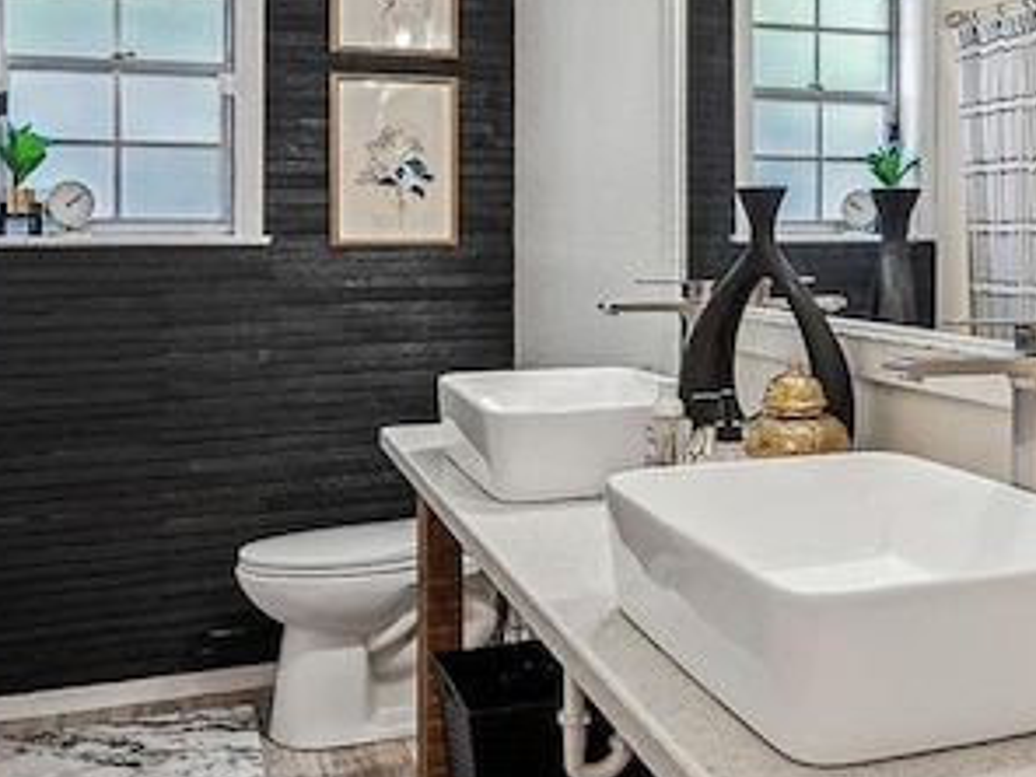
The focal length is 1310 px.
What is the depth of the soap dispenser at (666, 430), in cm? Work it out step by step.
Endpoints: (669, 394), (668, 466)
Real size: about 10.6 cm
Size in pixels = sqrt((669 - 668)^2 + (466 - 394)^2) = 72 px
Depth = focal length * real size / size in pixels = 1310 * 10.6 / 72 = 192.9 cm
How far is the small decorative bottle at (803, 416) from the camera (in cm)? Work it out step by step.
Endpoints: (742, 436), (851, 437)
Real size: about 14.0 cm
Size in pixels = sqrt((851 - 742)^2 + (437 - 436)^2) = 109 px
Depth = focal length * real size / size in pixels = 1310 * 14.0 / 109 = 168.3 cm
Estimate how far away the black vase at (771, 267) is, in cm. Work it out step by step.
Endpoints: (736, 191), (736, 428)
Real size: about 35.7 cm
Size in pixels = 428 - 191 = 237 px
Depth = focal length * real size / size in pixels = 1310 * 35.7 / 237 = 197.3 cm
